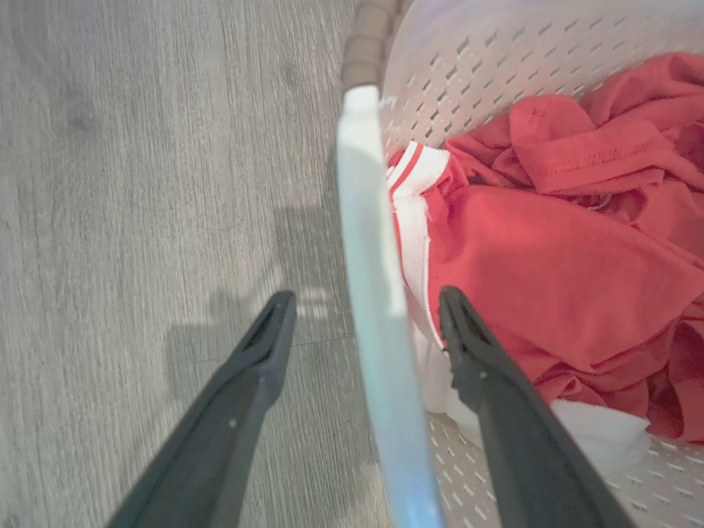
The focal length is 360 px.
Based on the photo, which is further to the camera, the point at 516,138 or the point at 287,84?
the point at 287,84

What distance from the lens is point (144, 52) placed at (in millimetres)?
239

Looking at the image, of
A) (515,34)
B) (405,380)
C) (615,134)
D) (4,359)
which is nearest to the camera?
(405,380)

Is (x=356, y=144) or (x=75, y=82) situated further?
(x=75, y=82)

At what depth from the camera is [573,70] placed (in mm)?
169

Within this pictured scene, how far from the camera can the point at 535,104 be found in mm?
184

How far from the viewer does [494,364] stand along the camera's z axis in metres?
0.073

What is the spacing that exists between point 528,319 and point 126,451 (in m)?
0.248

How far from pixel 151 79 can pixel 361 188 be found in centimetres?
22.9

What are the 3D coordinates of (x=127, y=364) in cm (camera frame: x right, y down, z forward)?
(-13.8, 6.1, 23.0)

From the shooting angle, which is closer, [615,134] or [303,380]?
[615,134]

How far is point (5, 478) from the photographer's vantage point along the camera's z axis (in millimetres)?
224

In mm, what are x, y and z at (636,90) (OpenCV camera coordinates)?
(150, -92, 173)

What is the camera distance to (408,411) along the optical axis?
2.91 inches

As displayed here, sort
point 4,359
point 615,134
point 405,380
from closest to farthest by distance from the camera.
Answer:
point 405,380, point 615,134, point 4,359

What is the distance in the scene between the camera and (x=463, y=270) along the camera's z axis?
0.176m

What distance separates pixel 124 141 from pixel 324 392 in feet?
0.676

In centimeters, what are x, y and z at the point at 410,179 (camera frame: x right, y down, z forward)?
(3.1, -4.5, 18.6)

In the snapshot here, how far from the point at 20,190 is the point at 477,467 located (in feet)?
1.032

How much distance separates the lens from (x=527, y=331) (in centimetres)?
17.7

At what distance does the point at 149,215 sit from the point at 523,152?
8.87 inches

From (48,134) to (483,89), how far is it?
267 millimetres

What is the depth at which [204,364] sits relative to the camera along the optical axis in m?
0.231
